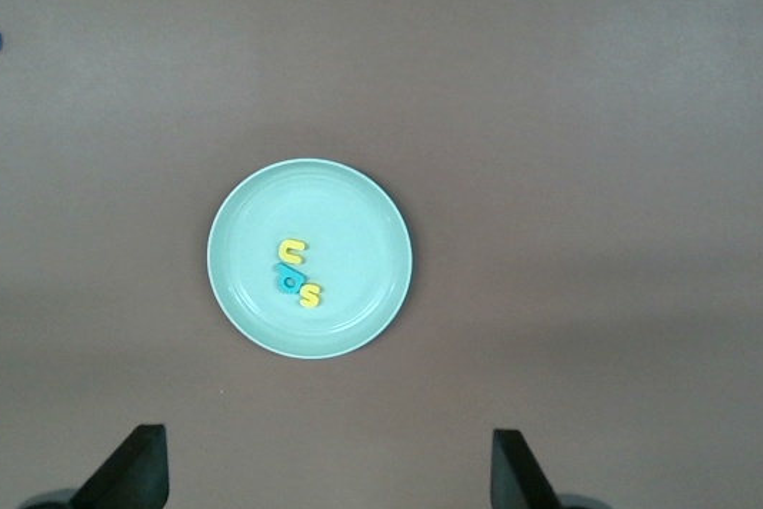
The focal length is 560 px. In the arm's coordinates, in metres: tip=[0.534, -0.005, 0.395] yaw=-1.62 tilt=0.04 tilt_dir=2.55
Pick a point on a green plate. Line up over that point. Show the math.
Green plate: pixel (352, 222)
Spot straight below the gripper: (364, 240)
Offset right in the image ≈ -0.012 m
Offset up in the image ≈ 0.019 m
Image right, in the arm's axes = (cos(yaw), sin(yaw)) = (cos(-1.62), sin(-1.62)) = (-0.049, -0.999)
Image up, in the arm's axes = (-sin(yaw), cos(yaw)) = (0.999, -0.049)
Move = offset right × image right + offset up × image up = -0.012 × (-0.049, -0.999) + 0.019 × (0.999, -0.049) = (0.020, 0.011) m
Goal = tip + move = (0.534, -0.005) + (0.020, 0.011) = (0.554, 0.006) m
Length of the move = √(0.020² + 0.011²) = 0.023 m
Lined up to begin with (within 0.02 m)? 0.023 ≥ 0.02, so no
